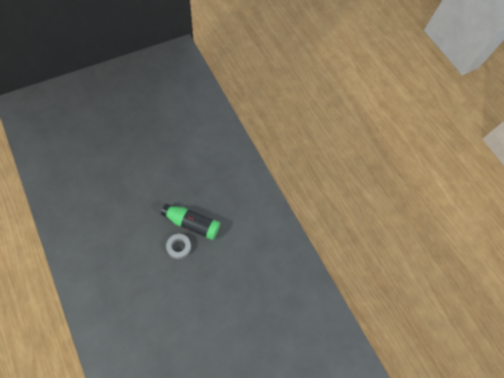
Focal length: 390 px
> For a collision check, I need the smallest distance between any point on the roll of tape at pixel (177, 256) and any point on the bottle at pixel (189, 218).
0.6 inches
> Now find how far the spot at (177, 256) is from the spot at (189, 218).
3.5 inches
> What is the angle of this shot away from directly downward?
24 deg
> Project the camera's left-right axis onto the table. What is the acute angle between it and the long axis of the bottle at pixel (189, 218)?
22 deg
